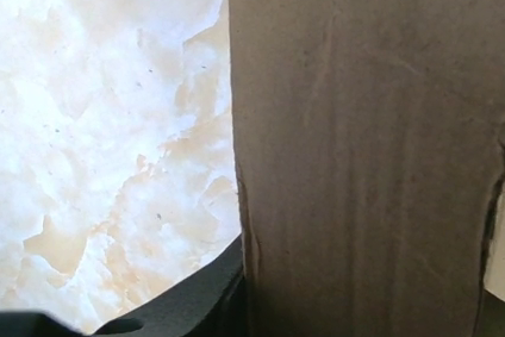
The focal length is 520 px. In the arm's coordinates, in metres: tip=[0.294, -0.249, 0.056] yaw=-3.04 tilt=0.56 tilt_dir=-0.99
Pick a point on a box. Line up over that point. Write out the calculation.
Box: at (478, 120)
Going straight down, the gripper lands at: (363, 174)
Gap right in the picture ≈ 0.038 m
Gap up in the picture ≈ 0.056 m
Picture right, in the arm's axes = (cos(yaw), sin(yaw)) = (cos(-3.04), sin(-3.04)) = (-0.995, -0.101)
Picture up, in the arm's axes = (-sin(yaw), cos(yaw)) = (0.101, -0.995)
Move = gap right × picture right + gap up × picture up = 0.038 × (-0.995, -0.101) + 0.056 × (0.101, -0.995) = (-0.032, -0.060) m
Goal = tip + move = (0.294, -0.249) + (-0.032, -0.060) = (0.262, -0.309) m
Distance to move = √((-0.032)² + (-0.060)²) = 0.068 m
Already lined up (within 0.02 m)? 0.068 ≥ 0.02, so no
